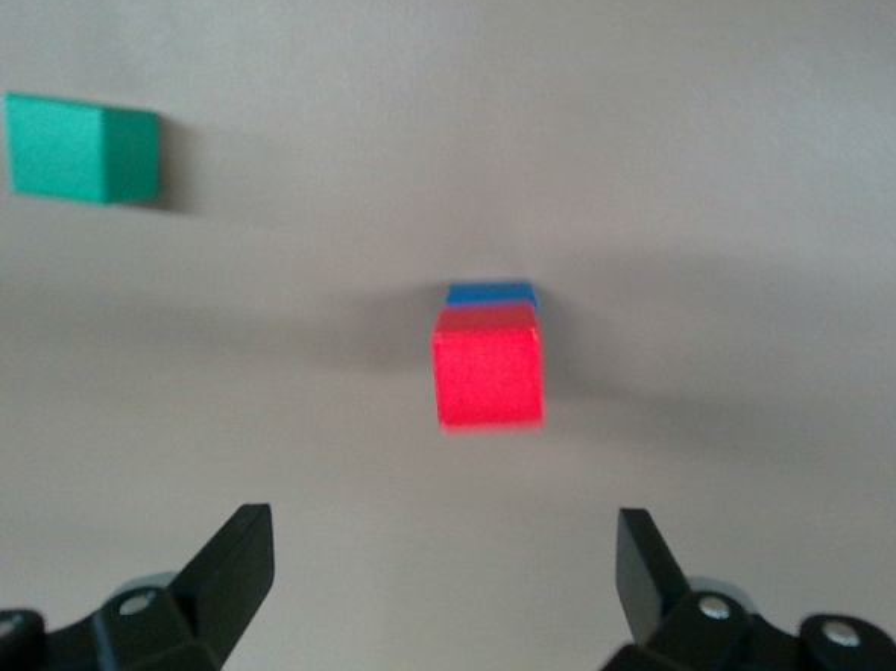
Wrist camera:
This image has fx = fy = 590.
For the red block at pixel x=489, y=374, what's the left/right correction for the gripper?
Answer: right by 1.2 cm
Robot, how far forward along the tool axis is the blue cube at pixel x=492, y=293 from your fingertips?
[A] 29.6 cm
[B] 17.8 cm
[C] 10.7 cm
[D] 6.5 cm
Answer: B
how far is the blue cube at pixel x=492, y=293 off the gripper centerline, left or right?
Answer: right by 1.4 cm
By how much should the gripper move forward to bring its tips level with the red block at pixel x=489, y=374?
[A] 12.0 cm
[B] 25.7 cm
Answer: A
